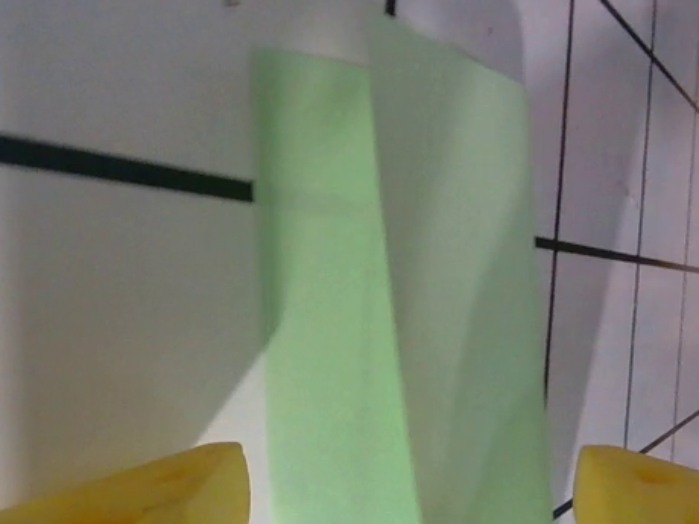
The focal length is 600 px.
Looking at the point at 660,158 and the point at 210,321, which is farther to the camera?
the point at 660,158

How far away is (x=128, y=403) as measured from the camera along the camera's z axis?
94mm

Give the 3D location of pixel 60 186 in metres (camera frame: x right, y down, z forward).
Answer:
(-0.039, -0.010, 0.085)

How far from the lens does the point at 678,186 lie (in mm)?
330

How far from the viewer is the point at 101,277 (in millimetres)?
90

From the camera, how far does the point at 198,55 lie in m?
0.10

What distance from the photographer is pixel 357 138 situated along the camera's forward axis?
128 millimetres

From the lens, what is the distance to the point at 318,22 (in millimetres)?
118

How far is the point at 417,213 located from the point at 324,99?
1.52 inches

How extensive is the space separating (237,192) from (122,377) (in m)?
0.04

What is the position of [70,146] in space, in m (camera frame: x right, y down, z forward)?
(-0.038, -0.016, 0.085)

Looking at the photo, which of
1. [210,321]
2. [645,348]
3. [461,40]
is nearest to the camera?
[210,321]

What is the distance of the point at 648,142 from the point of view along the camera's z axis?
0.28m

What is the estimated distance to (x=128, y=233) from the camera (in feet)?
0.30

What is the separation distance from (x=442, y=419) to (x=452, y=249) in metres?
0.04

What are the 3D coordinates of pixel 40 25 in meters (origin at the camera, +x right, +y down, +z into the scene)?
(-0.040, -0.031, 0.081)

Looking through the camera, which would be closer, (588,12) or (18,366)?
(18,366)

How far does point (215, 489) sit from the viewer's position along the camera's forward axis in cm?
8.2

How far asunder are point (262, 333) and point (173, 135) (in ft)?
0.12

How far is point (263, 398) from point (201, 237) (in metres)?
0.03

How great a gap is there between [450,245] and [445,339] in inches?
0.98

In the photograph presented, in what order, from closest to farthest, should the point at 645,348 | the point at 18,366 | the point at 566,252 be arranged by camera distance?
1. the point at 18,366
2. the point at 566,252
3. the point at 645,348

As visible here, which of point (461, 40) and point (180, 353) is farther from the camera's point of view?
point (461, 40)
